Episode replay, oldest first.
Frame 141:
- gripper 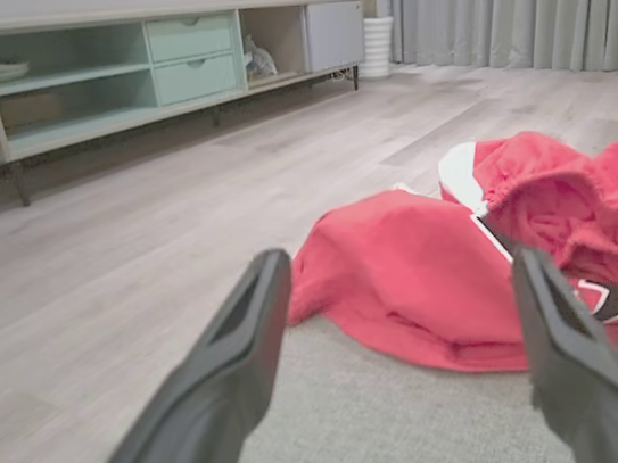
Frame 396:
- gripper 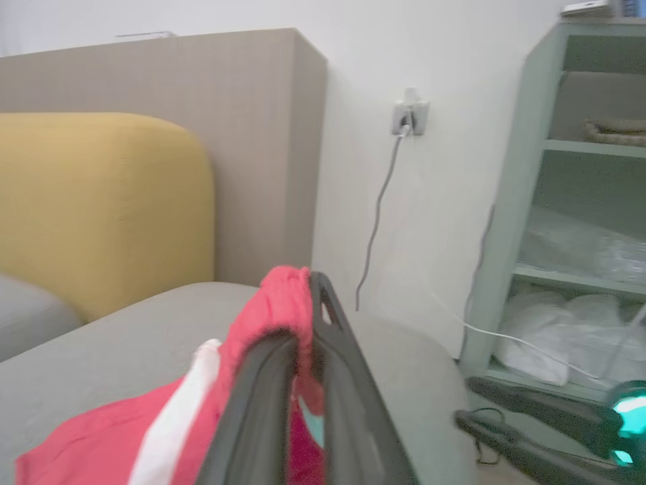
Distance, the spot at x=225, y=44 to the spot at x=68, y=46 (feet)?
3.2
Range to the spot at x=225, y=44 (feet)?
2.6
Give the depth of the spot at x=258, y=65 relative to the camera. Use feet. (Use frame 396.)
2.6
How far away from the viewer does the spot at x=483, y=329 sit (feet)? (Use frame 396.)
2.6
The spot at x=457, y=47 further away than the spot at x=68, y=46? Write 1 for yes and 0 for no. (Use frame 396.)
0
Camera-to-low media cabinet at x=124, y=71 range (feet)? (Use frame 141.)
6.6
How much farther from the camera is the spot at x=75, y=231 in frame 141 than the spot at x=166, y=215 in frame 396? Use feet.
2.9
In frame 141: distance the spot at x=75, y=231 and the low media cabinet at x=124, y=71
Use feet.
2.3
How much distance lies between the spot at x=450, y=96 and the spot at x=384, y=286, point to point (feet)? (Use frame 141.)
9.1
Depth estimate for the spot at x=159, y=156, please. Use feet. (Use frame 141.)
7.2
